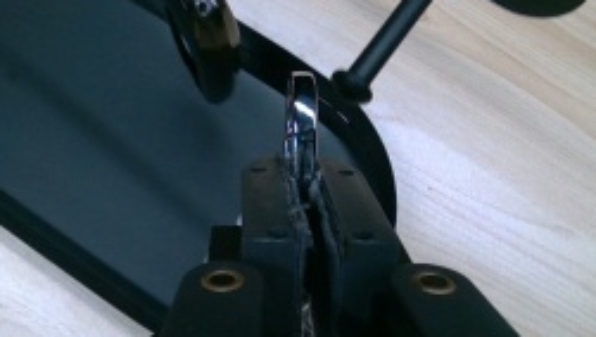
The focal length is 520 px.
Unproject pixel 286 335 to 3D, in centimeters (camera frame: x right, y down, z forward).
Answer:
(-0.2, 2.6, 8.1)

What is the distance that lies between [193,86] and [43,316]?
0.492 feet

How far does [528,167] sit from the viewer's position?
0.300 meters

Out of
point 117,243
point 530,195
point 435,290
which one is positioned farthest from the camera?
point 530,195

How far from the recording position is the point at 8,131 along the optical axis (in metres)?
0.279

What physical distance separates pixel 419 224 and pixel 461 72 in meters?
0.093

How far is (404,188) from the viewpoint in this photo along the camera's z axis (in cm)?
29.2

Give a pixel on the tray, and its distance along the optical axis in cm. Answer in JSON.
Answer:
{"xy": [24, 98], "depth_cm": 28.3}

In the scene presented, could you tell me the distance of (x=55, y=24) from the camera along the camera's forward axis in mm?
291

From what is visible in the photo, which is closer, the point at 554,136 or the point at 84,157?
the point at 84,157

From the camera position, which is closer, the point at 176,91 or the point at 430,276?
the point at 430,276

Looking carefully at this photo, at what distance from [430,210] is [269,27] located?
140 millimetres

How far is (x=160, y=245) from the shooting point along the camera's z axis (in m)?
0.274

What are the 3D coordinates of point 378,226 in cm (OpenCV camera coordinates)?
(1.3, 0.9, 8.2)

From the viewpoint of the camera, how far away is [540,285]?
0.944 ft

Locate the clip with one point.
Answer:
[207,22]

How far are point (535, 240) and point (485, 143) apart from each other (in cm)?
6.0

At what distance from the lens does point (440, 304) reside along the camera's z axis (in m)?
0.070

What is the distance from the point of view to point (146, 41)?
0.963 feet
